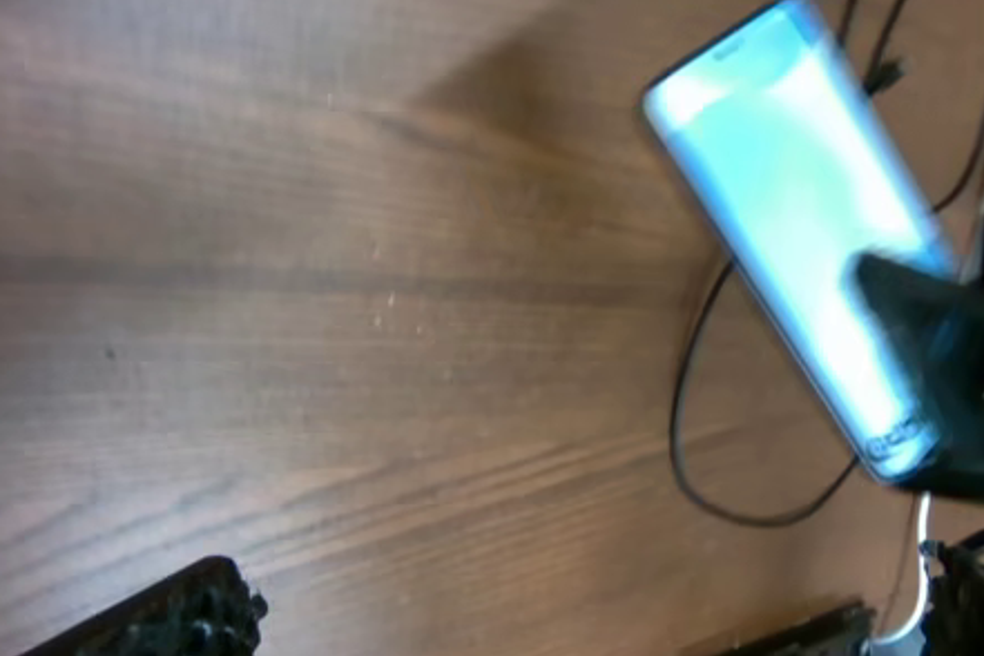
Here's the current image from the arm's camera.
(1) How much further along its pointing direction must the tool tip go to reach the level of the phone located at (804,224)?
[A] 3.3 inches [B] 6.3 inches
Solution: B
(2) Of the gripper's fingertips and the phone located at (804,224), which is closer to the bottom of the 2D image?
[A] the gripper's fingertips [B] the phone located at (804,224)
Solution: A
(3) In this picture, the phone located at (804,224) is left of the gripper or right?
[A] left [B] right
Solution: B
